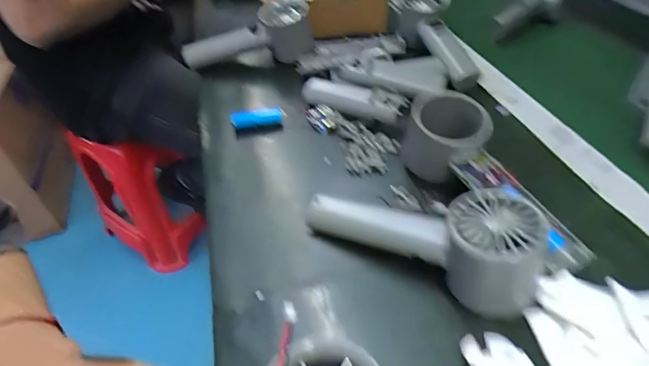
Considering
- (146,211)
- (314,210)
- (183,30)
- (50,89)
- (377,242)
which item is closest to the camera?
(377,242)

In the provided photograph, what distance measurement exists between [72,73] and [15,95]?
0.636 m

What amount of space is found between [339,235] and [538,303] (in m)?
0.134

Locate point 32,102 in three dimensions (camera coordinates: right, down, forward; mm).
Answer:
(-952, -263, 1298)

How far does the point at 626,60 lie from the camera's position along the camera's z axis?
60.4 cm

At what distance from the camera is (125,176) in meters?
1.010

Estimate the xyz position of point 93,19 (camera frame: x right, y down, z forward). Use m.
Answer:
(-0.478, -0.338, 0.822)

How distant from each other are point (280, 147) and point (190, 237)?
0.893 meters

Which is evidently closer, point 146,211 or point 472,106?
point 472,106

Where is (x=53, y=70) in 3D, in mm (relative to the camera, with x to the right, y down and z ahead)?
(-564, -234, 827)

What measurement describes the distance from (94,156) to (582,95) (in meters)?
1.064

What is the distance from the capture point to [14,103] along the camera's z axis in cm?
128.5

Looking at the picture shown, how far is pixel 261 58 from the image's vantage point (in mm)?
519

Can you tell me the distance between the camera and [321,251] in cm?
29.6

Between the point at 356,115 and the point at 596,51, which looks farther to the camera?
the point at 596,51

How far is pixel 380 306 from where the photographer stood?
0.263 meters

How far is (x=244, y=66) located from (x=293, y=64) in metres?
0.069

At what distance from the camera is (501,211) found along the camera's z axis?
240mm

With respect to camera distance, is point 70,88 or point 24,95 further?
point 24,95

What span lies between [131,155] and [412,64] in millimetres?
793

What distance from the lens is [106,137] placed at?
872mm

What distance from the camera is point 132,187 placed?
102.6cm

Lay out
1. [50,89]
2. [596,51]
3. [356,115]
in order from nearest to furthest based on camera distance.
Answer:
[356,115] → [596,51] → [50,89]
